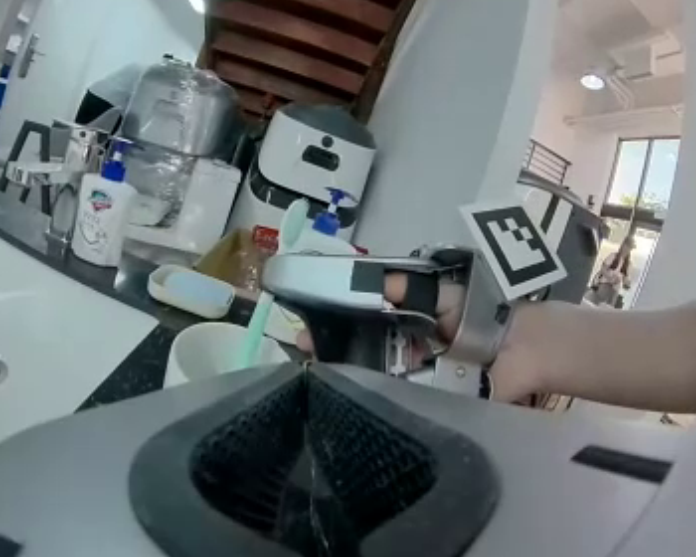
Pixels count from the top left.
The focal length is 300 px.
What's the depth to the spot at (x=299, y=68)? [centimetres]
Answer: roughly 181.3 cm
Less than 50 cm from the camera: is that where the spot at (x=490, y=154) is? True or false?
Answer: false
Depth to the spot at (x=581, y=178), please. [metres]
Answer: roughly 6.312 m
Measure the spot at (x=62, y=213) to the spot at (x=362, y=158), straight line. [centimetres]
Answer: roughly 122.4 cm
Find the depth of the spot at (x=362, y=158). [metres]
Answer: roughly 1.319 m
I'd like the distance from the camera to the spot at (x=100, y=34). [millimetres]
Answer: roughly 1599 mm
